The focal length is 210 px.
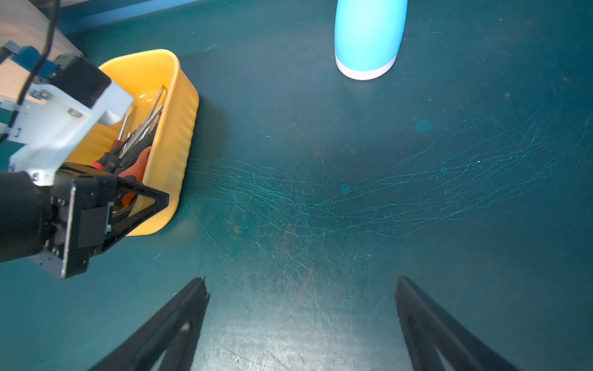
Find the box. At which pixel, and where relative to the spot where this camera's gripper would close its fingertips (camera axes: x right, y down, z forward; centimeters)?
(173, 129), offset (-16.0, -11.2, 17.6)

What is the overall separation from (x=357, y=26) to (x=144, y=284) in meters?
0.383

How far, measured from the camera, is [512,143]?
22.9 centimetres

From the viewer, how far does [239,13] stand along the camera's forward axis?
39.6 cm

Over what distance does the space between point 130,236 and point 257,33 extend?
1.187ft

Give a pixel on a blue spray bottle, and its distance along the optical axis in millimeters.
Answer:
(369,39), 237 millimeters

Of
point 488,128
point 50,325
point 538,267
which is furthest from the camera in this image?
point 50,325

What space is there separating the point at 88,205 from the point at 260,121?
207 millimetres

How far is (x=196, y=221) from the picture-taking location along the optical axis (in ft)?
0.902

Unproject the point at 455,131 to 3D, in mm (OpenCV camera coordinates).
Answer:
(189, -52, 245)

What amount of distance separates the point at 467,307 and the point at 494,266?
45 mm

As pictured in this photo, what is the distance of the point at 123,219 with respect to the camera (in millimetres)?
202

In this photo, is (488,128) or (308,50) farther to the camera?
(308,50)

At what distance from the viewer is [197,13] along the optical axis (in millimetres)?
422

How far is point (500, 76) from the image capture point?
255mm

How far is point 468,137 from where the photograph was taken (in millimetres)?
240

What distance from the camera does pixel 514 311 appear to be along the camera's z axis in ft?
0.606

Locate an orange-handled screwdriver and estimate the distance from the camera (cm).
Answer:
[136, 169], 25.5 cm

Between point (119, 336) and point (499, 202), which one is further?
point (119, 336)

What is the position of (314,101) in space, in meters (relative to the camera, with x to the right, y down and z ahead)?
(0.027, -0.104, 0.298)
